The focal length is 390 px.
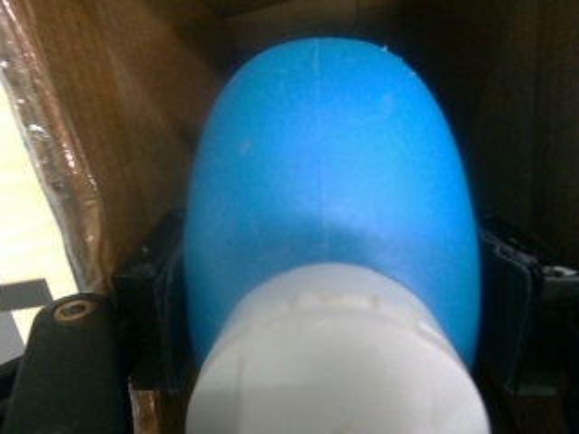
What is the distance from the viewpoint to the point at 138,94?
0.098m

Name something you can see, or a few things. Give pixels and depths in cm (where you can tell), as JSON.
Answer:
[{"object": "white cap", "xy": [335, 362]}, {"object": "blue bottle", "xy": [332, 190], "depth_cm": 7.1}]

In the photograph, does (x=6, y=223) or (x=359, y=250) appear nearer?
(x=359, y=250)

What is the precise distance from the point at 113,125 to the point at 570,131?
9.3 centimetres

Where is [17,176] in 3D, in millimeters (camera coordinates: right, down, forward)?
(-184, -28, 264)

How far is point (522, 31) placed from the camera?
0.295 ft

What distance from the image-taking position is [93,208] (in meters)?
0.072

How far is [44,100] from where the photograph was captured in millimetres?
65

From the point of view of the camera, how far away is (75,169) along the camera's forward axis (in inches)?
2.67

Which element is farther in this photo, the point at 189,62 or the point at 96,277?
the point at 189,62

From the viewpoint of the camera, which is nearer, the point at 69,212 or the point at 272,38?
the point at 69,212

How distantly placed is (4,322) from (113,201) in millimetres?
1303

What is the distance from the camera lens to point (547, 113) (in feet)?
0.269

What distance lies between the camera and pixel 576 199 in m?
0.066

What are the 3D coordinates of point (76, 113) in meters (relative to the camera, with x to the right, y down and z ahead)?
(-0.040, -0.019, 0.073)

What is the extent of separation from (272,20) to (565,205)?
176mm

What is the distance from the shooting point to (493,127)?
9.8cm
